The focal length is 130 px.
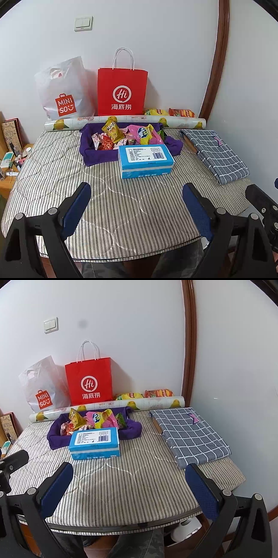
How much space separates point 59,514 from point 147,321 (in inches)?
35.01

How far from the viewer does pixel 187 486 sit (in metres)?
0.30

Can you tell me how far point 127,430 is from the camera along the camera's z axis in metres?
0.47

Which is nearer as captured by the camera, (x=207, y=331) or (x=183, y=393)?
(x=207, y=331)

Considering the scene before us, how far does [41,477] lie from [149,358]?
2.507ft

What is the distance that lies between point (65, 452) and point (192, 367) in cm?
80.0

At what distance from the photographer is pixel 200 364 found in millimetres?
659

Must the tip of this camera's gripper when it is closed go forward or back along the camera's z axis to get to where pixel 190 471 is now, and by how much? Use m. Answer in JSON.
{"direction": "back", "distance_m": 0.030}

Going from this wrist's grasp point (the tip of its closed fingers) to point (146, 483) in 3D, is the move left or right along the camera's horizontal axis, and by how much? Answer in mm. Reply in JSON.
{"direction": "right", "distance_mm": 29}

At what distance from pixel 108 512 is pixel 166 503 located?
0.14 m

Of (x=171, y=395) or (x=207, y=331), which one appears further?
(x=171, y=395)

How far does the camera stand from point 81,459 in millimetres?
376

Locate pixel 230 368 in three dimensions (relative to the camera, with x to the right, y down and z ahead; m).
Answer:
(0.405, -0.224, 0.445)

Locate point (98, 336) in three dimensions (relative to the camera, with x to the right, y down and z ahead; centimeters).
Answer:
(-20.4, -44.7, 58.0)

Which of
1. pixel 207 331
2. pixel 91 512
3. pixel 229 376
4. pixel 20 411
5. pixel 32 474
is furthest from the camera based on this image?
pixel 20 411

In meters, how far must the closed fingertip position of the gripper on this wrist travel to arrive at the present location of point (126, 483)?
0.23

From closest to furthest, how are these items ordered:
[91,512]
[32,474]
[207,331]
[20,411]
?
[91,512]
[32,474]
[207,331]
[20,411]

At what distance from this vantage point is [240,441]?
434 millimetres

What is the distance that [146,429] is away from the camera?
53.5cm

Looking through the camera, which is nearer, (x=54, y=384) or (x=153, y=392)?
(x=54, y=384)

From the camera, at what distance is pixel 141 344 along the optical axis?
0.66 meters

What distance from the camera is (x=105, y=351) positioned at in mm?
636

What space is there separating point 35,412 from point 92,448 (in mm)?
503

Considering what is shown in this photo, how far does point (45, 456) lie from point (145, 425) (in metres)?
0.42

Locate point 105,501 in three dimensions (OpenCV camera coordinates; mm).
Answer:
(-78, 197, 264)

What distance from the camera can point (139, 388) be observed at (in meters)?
0.79

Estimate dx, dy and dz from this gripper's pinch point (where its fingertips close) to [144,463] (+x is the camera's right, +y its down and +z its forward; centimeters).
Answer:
(2.6, 8.8, 24.7)
